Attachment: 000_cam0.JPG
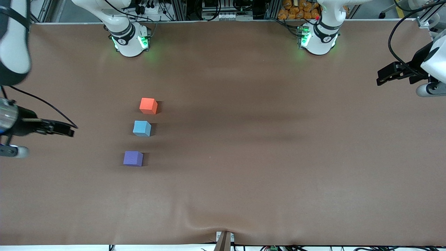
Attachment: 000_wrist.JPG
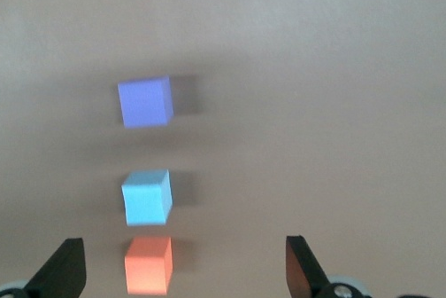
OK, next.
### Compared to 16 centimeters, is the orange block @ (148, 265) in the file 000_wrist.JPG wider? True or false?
False

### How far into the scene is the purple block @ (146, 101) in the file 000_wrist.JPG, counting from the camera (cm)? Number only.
46

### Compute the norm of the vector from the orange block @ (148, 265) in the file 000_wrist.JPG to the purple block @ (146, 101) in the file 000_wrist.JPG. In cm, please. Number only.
26

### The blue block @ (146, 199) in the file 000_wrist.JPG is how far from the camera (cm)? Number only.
50

